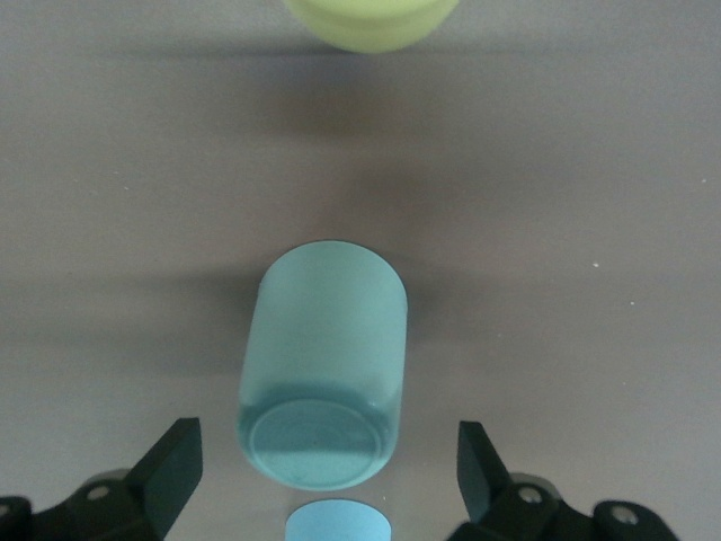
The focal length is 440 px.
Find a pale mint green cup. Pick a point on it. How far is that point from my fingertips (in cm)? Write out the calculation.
Where the fingertips would meet: at (334, 431), depth ≈ 16.4 cm
Pale mint green cup: at (321, 380), depth ≈ 13.8 cm
Forward = object depth − fingertip depth = 13.8 − 16.4 = -2.6 cm
Right of the fingertips ≈ -0.2 cm
Down from the fingertips ≈ -2.5 cm
Straight-line distance = √(forward² + right² + down²) = √((-2.6)² + (-0.2)² + (-2.5)²) = 3.6 cm
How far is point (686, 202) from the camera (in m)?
0.193
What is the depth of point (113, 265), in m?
0.209
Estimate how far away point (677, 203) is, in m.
0.193
